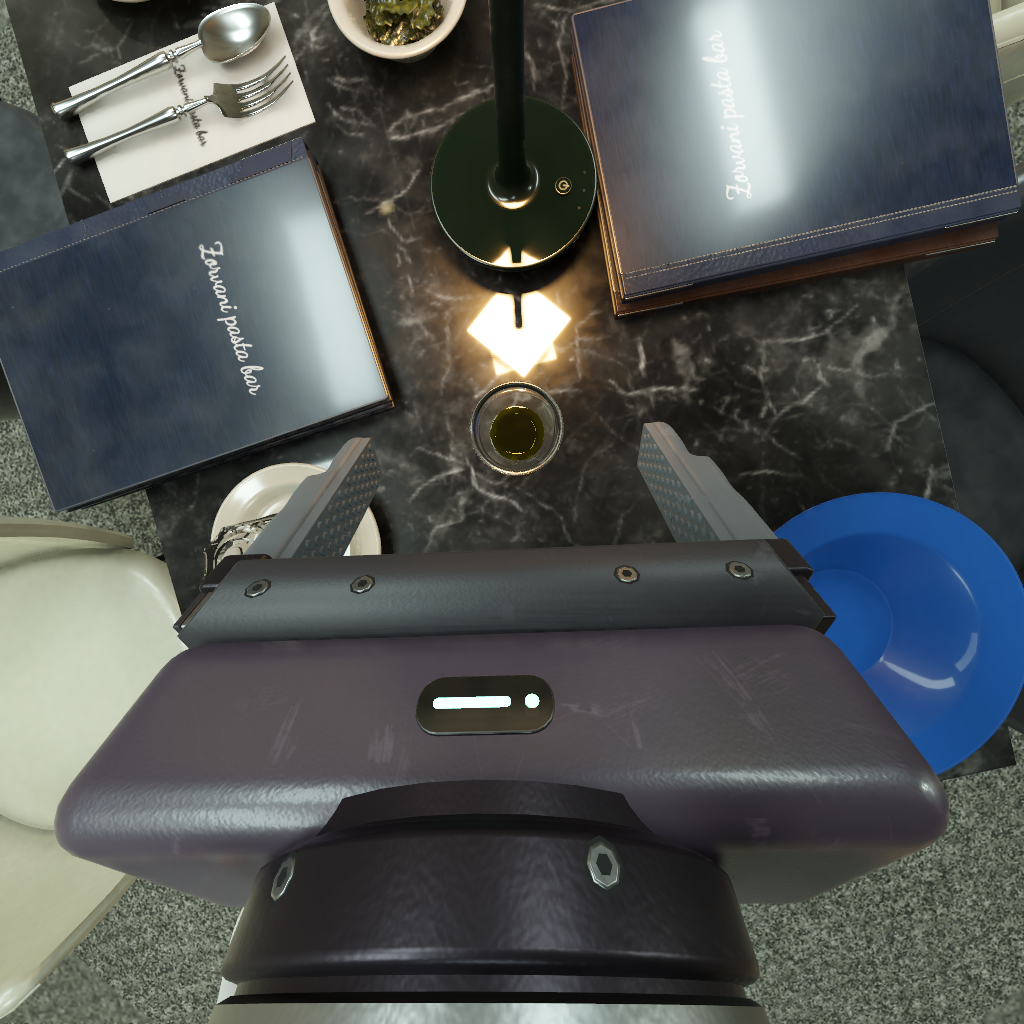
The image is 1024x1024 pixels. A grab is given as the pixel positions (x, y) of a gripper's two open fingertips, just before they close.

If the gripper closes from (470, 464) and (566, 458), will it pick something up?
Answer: Yes

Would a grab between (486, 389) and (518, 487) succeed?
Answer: Yes

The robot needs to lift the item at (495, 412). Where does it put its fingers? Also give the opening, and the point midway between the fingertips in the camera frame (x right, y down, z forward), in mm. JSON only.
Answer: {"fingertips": [[466, 441], [567, 428]], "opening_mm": 90, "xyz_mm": [4, -68, 337]}

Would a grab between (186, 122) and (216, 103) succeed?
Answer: No

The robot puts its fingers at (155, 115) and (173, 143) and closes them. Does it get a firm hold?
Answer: Yes

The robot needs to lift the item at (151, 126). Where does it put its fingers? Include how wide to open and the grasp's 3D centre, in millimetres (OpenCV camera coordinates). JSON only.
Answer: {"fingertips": [[177, 94], [204, 143]], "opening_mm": 49, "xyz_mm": [-283, -346, 336]}

